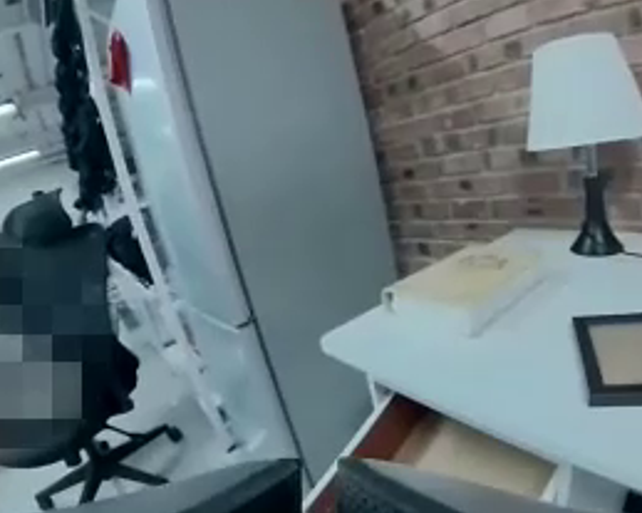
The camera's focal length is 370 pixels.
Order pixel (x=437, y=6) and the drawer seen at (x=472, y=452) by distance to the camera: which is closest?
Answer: The drawer seen at (x=472, y=452)
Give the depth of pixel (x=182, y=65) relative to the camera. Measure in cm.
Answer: About 72.5 centimeters
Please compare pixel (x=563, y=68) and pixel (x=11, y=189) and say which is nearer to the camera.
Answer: Pixel (x=563, y=68)
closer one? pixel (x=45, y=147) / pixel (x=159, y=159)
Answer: Pixel (x=159, y=159)
